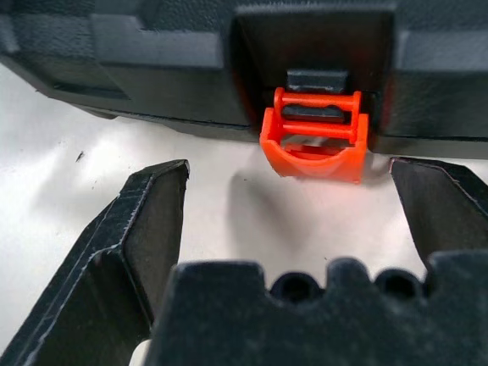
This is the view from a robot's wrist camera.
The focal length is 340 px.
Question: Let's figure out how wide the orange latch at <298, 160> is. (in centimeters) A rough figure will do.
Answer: Approximately 3 cm

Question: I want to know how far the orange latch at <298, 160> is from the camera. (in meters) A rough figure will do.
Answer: Approximately 0.10 m

